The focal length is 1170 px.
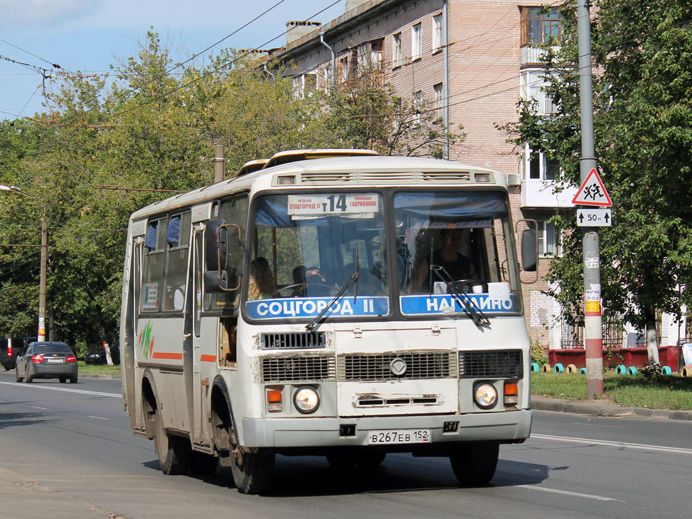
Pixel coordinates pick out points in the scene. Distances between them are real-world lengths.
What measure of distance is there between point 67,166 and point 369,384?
53118 millimetres

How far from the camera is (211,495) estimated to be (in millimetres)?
10231

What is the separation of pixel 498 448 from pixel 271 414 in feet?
7.11

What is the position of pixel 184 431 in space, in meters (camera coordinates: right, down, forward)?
(-1.58, 1.68, 11.39)

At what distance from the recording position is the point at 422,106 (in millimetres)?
43135

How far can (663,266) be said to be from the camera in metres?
23.2

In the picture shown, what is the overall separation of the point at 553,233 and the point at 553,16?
9411 millimetres

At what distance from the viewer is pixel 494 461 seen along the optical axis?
33.7ft

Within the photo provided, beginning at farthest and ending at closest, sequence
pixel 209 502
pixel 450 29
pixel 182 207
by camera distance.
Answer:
pixel 450 29
pixel 182 207
pixel 209 502

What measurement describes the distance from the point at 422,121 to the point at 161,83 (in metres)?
12.8

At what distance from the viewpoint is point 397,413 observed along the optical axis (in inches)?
365

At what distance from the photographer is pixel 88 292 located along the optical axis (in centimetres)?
6963

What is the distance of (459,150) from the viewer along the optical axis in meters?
47.4

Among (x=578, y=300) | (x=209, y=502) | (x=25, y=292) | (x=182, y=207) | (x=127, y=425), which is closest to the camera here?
(x=209, y=502)

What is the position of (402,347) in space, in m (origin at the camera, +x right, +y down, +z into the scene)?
(0.45, 0.71, 9.33)

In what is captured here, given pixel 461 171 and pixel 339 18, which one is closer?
pixel 461 171

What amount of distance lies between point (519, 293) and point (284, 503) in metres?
2.61

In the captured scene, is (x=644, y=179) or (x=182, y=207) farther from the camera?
(x=644, y=179)

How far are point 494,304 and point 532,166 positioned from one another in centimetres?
4001

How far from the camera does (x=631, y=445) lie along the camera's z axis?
46.2 ft

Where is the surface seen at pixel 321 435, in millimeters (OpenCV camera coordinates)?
(-189, 1379, 9169)

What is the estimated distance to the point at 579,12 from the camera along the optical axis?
21913mm

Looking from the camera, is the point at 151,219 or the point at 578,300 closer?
the point at 151,219
